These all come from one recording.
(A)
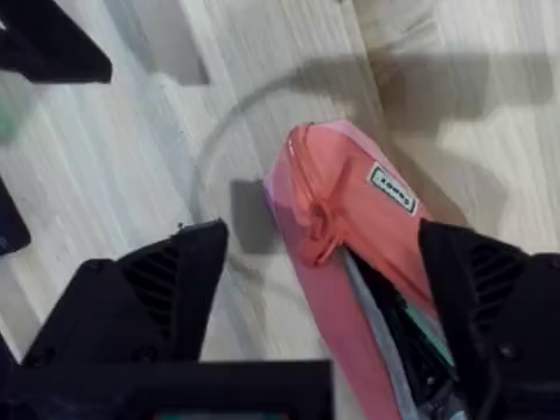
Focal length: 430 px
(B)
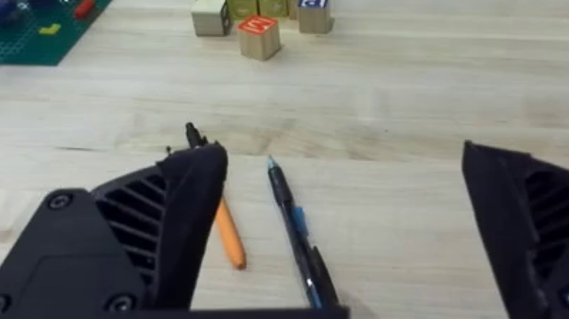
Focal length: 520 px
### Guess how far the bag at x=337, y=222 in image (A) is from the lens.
206 millimeters.

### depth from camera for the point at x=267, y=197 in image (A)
307 millimeters.

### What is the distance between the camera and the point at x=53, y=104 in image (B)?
480 millimeters.

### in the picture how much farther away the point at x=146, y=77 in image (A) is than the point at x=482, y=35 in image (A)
49 millimeters.

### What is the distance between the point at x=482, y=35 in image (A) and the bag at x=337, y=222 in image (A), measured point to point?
158 millimeters.

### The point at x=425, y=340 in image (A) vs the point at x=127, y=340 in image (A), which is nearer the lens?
The point at x=127, y=340 in image (A).

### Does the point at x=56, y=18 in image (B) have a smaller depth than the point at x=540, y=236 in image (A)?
No.

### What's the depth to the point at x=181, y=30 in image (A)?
288 millimeters.

